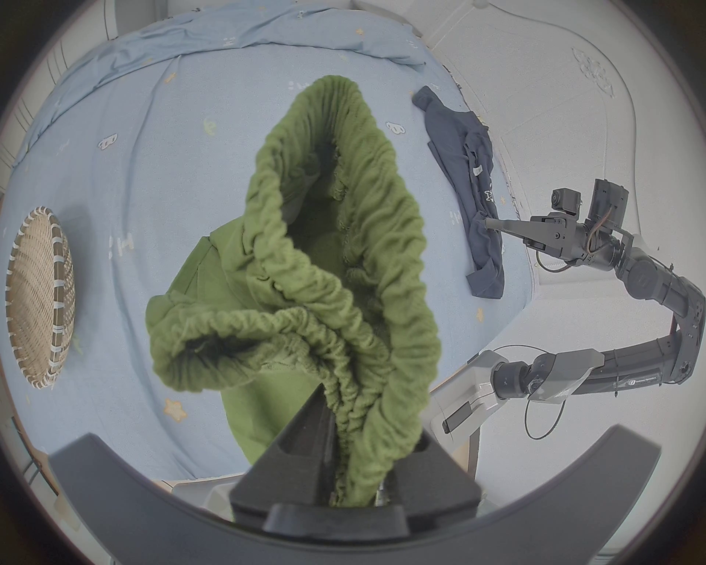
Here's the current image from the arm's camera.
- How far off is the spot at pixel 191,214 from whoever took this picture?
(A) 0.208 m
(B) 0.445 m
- A
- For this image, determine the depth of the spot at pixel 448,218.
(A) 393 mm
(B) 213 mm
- A
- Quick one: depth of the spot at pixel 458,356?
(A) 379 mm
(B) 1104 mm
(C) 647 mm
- A
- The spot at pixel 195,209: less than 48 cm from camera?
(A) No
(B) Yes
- B
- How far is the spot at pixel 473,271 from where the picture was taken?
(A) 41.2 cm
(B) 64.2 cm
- A
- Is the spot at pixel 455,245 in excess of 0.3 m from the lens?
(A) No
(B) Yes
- B
